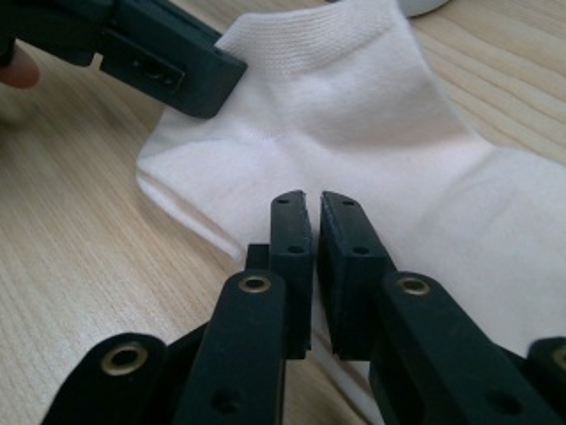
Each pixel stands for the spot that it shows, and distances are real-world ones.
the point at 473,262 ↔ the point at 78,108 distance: 0.154 metres.
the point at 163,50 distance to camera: 0.117 metres.
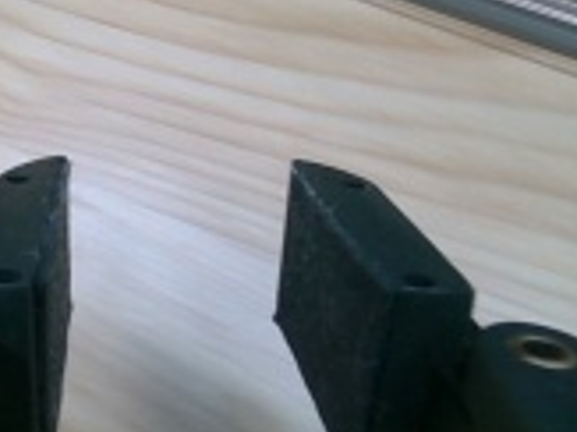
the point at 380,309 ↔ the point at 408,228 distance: 0.014 metres.
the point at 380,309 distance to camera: 0.077 metres.
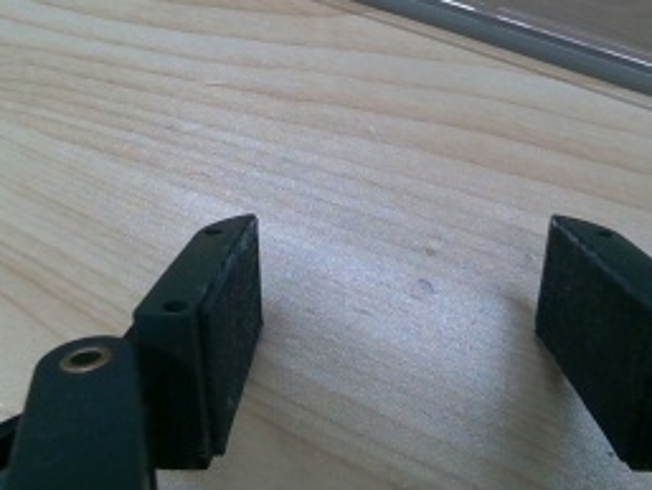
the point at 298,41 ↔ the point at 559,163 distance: 0.074 metres.
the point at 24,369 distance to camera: 0.107 metres.
